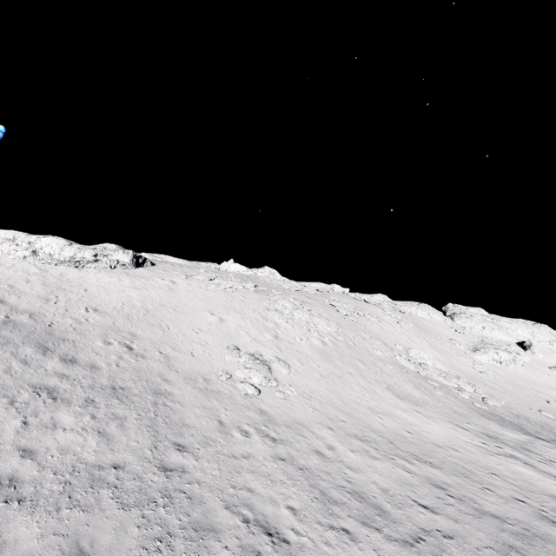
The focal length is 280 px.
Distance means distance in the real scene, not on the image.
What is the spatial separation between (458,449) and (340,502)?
1028cm

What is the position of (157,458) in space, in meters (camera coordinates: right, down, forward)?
(-3.78, 5.67, 8.74)

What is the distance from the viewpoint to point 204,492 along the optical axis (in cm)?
803

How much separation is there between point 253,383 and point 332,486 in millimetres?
6685

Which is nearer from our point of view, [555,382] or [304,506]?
[304,506]

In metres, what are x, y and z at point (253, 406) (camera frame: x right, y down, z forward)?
(-1.20, 6.23, 13.52)

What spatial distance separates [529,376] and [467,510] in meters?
43.0

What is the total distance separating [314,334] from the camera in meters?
25.0

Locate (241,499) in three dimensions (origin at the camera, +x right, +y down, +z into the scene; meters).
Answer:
(-1.08, 6.48, 8.15)

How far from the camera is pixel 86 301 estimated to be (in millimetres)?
19188

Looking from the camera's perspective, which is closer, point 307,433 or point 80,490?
point 80,490

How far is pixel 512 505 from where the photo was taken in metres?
11.5

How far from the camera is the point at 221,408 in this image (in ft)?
41.1

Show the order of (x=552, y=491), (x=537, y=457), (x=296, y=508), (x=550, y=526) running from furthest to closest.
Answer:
(x=537, y=457), (x=552, y=491), (x=550, y=526), (x=296, y=508)

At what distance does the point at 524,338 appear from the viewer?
57656 mm

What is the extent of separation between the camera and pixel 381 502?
9.67 m

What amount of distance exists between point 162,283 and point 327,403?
19430 millimetres

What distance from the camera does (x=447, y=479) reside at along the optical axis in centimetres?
1227

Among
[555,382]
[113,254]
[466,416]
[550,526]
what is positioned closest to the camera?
[550,526]

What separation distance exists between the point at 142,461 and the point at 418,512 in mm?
9416

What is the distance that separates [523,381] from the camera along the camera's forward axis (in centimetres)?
3844

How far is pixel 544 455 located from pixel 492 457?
5757mm

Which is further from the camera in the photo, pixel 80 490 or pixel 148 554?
pixel 80 490
